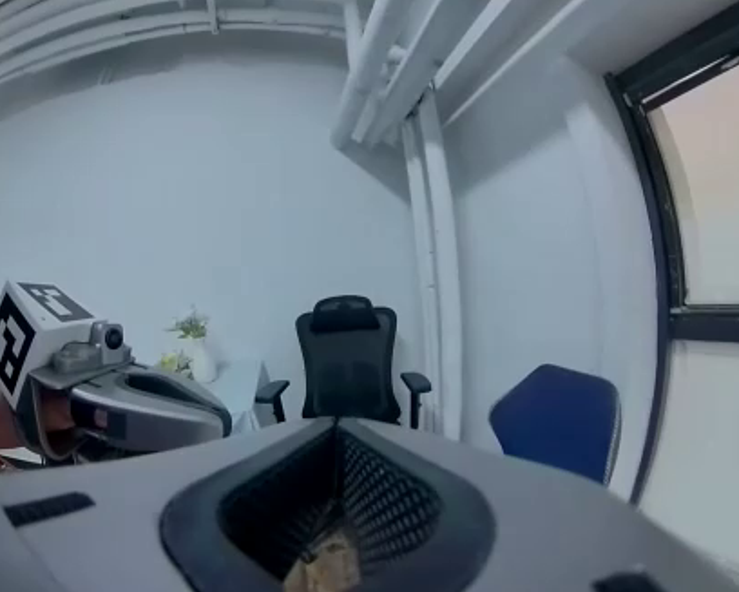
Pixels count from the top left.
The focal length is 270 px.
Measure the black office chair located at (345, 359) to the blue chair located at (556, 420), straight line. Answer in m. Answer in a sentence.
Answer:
They're about 0.95 meters apart.
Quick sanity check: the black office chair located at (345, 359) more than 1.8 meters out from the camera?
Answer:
No.
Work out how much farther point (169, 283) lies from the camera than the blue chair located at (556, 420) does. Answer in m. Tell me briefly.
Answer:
0.60 meters.
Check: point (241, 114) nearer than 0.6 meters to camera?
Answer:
No.
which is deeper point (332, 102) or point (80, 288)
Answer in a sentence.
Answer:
It would be point (332, 102).
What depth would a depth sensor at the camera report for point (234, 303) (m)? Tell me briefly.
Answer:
1.37 meters or so.
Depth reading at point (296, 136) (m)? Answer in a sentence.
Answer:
The camera is 1.48 meters from point (296, 136).
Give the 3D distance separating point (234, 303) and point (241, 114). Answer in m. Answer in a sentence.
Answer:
The distance is about 1.17 meters.
